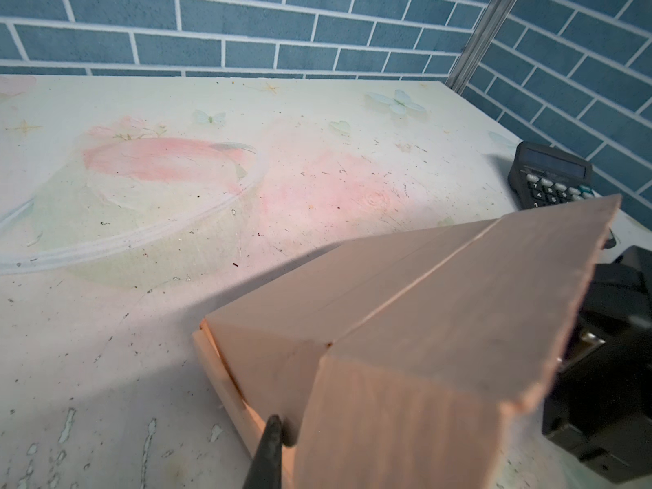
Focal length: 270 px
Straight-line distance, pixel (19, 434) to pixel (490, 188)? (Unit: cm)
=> Roughly 55.5 cm in a straight line.
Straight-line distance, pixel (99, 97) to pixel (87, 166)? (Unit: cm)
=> Roughly 13.5 cm in a straight line.
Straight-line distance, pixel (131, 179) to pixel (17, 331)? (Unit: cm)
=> Roughly 15.9 cm in a straight line.
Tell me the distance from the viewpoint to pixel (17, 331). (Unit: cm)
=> 15.1 cm or so.
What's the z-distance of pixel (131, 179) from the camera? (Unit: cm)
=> 26.1 cm from the camera.
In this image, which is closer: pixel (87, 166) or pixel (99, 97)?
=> That would be pixel (87, 166).
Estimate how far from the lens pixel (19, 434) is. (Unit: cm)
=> Looks like 12.2 cm.
